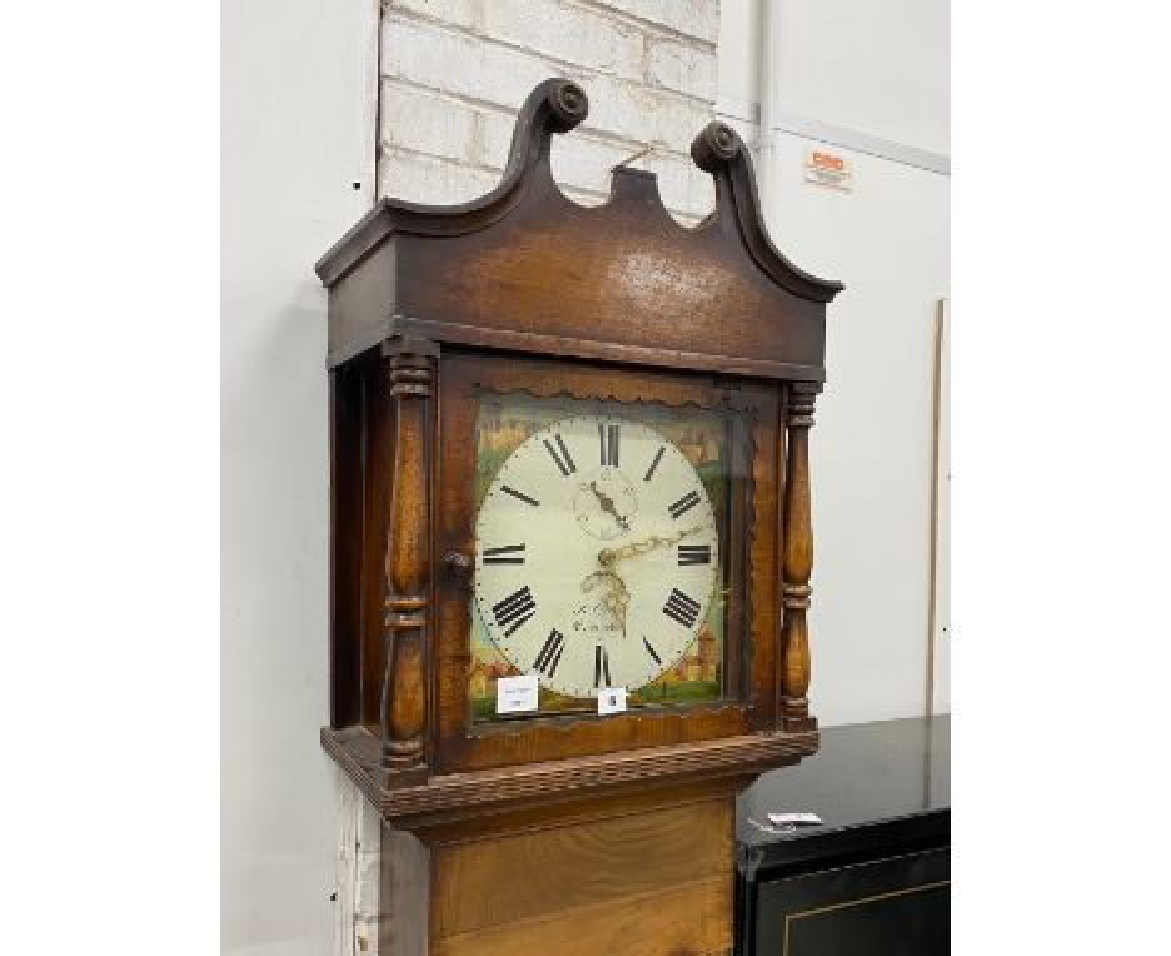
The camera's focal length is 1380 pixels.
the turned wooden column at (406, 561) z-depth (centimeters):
138.1
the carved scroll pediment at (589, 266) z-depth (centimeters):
146.8
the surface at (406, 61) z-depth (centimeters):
171.0
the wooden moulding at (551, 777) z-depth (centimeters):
145.0
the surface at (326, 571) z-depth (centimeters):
169.5
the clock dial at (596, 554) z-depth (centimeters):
150.9
